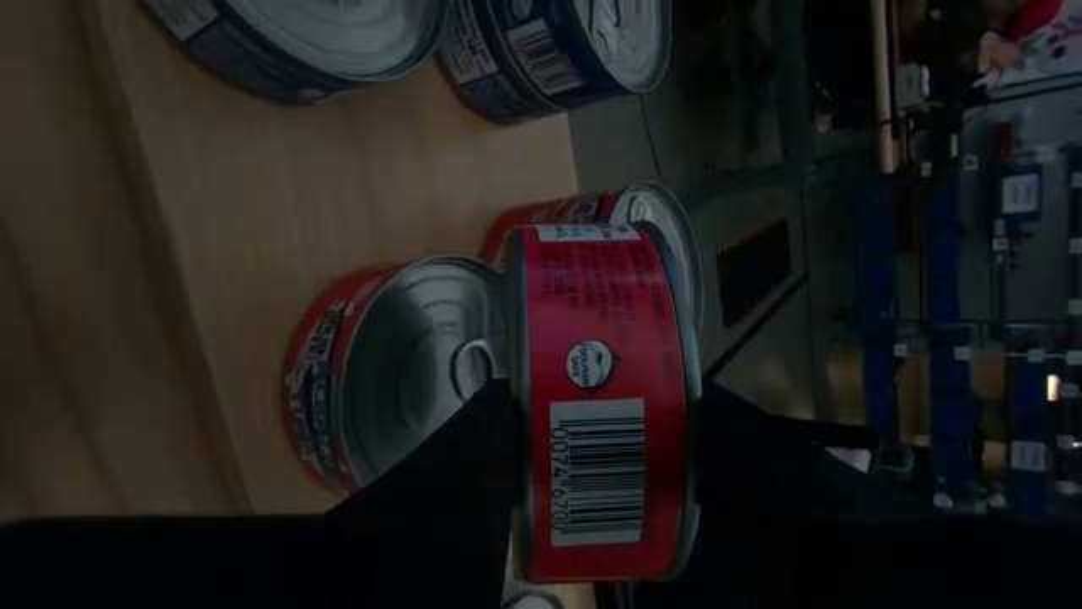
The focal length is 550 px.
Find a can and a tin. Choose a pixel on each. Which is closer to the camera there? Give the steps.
Can: pixel (602, 352), depth ≈ 9.4 cm
Tin: pixel (396, 352), depth ≈ 15.9 cm
Comparison: 9.4 < 15.9
Answer: can
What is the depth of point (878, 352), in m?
4.24
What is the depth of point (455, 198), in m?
0.22
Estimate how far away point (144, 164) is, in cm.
13.9
